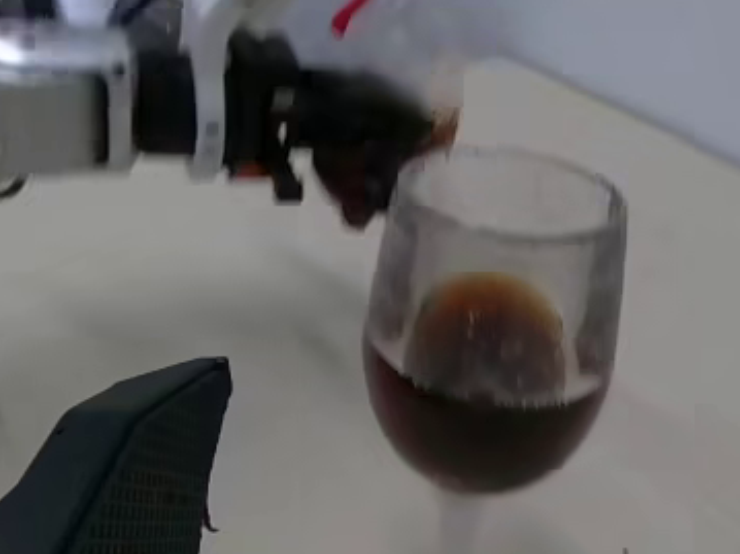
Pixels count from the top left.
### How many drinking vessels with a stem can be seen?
There is one stemmed drinking vessel.

### What's the distance to the spot at pixel (149, 441) from the camera position? (in cm)
7.8

### dist the spot at pixel (50, 71) to the spot at pixel (419, 204)? (in cm)
20.1

### The dark drink at (487, 408) from the spot at pixel (108, 159), distance? (in cm)
23.6

### Out of the spot at pixel (108, 159) and the dark drink at (487, 408), which one is the farther away?
spot at pixel (108, 159)

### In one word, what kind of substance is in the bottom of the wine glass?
Liquid

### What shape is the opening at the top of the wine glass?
Round, like a circle

